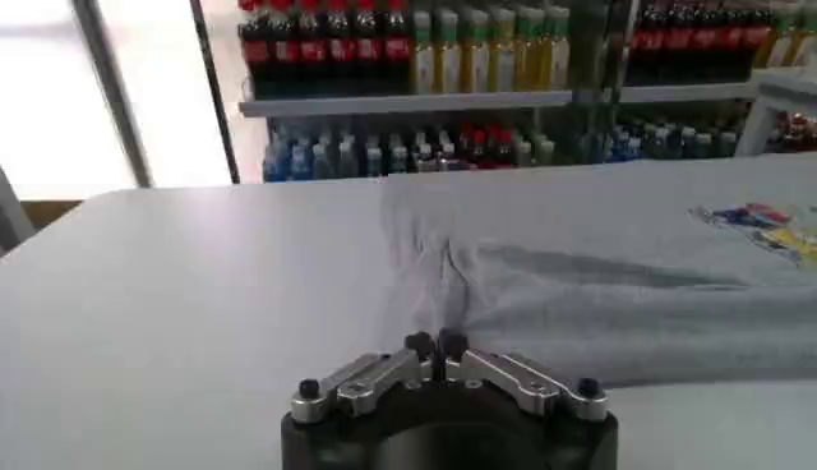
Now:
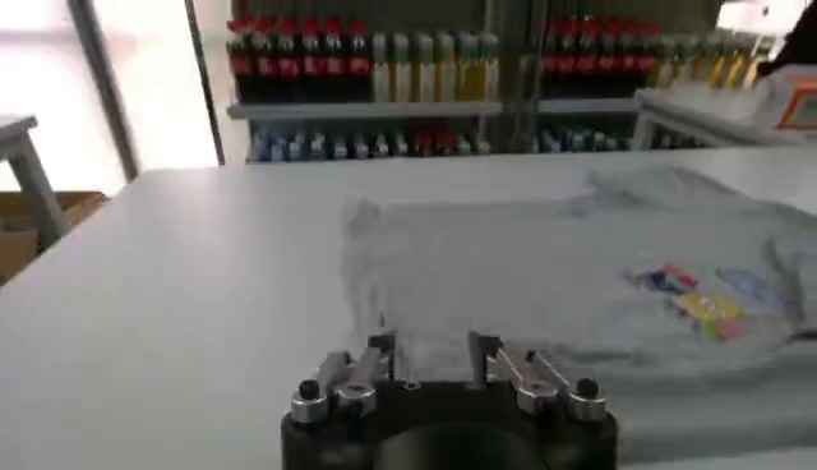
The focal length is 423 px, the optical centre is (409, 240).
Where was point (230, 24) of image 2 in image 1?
[242, 2]
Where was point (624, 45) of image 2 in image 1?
[729, 15]
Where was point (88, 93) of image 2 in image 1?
[92, 92]
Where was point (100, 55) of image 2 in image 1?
[103, 49]
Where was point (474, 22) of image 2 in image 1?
out of view
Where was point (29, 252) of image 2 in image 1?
hidden
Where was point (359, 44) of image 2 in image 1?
[397, 21]
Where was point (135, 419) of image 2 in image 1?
out of view
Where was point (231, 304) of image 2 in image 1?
out of view
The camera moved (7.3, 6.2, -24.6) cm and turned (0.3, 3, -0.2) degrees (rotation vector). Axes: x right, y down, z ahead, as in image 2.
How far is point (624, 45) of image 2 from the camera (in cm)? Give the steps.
Match in image 1: (729, 15)
Lens distortion: small
Without the rotation = (729, 15) rotated by (-0.3, -3, 0.2) degrees = (695, 27)
Parallax in x = 695 - 624 = 71 px
Pixels from centre = 695 - 409 = 286 px
Depth = (focal length · move right - pixels from centre · move ahead) / parallax = (423 · 7.3 - 286 · (-24.6)) / 71 = (3087.9 - (-7035.6)) / 71 = 10123.5 / 71 = 142.6 cm
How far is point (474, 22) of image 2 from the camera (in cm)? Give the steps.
Match in image 1: out of view, so can't triangulate
Estimated depth ≈ 163.4 cm
